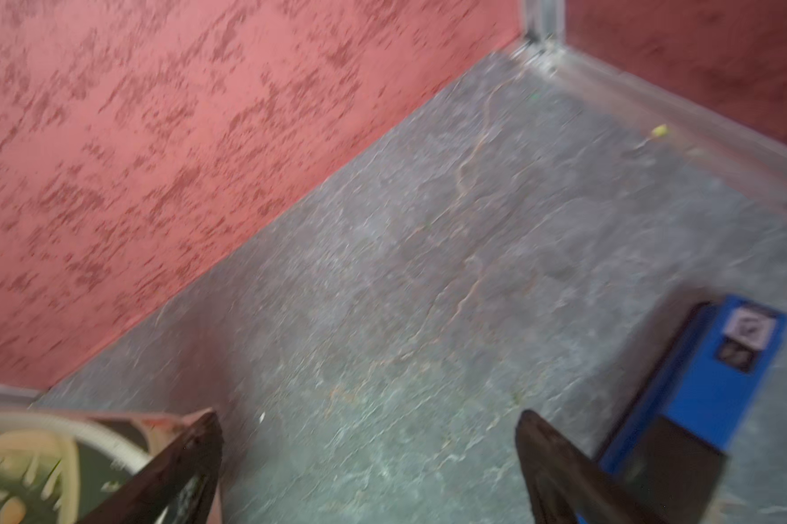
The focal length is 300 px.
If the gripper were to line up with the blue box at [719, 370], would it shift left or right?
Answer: The blue box at [719, 370]? right.
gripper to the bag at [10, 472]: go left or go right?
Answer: Looks like left.
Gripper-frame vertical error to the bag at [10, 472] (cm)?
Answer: The gripper should go 11.1 centimeters down.
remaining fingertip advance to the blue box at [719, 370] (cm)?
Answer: 5.0 centimeters or so.
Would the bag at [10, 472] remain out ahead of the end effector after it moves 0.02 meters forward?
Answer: yep
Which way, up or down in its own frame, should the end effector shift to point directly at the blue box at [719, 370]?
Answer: Move the gripper down.
